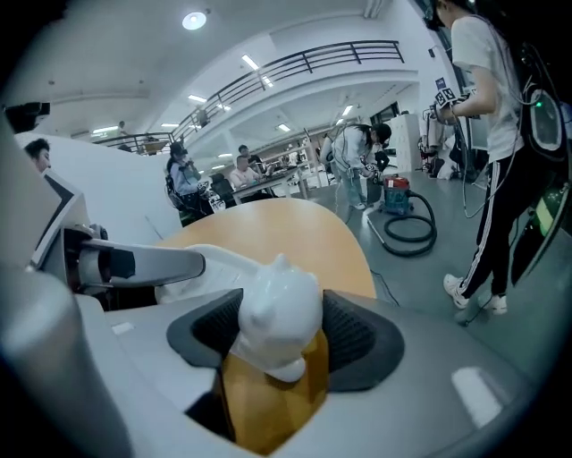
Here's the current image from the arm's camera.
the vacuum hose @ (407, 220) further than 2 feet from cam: Yep.
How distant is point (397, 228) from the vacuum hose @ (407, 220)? Approximately 0.6 feet.
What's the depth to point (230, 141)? 10.2 feet from the camera.
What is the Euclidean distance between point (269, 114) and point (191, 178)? Roughly 9.3 feet in a straight line.
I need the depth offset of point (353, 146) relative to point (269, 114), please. Close to -5.1 feet.
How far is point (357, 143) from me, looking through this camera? Roughly 4.1 feet from the viewpoint.
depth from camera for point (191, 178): It's roughly 4.2 feet from the lens.
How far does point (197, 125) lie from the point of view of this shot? I'd say 10.5 feet.
